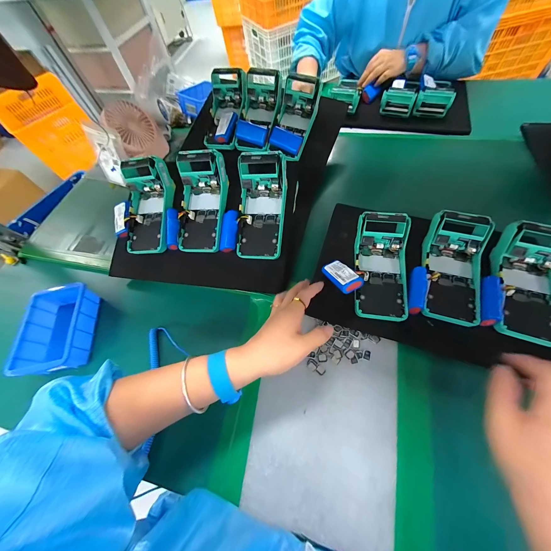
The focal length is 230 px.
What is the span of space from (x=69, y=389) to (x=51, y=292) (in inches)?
11.92

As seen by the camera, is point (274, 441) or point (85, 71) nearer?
point (274, 441)

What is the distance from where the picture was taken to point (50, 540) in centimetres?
15.0

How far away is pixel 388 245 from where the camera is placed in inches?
15.25

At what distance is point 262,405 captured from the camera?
0.336 m

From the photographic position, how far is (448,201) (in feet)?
2.422

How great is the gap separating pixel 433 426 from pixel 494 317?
0.549ft

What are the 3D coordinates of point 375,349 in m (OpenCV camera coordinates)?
(0.154, 0.114, 0.359)

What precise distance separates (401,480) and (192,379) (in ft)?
0.929

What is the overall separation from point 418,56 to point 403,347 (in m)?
0.760

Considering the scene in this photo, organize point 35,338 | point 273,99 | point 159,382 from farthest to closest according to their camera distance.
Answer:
point 273,99
point 35,338
point 159,382

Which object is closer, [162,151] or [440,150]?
[162,151]

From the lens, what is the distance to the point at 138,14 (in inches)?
24.43

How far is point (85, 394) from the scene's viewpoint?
0.737 feet

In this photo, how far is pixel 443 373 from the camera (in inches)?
13.07

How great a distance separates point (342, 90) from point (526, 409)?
0.694 m

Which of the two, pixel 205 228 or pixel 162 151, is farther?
pixel 162 151

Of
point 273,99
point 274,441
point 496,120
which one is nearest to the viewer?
point 274,441

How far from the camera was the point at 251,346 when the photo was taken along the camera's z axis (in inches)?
11.13

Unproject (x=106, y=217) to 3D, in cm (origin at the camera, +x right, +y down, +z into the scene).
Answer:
(-40.4, -13.9, 55.8)

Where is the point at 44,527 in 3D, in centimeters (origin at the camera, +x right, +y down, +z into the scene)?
(-14.8, 16.1, 14.9)

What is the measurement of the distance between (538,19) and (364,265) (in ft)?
6.728

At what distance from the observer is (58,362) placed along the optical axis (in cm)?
34.5
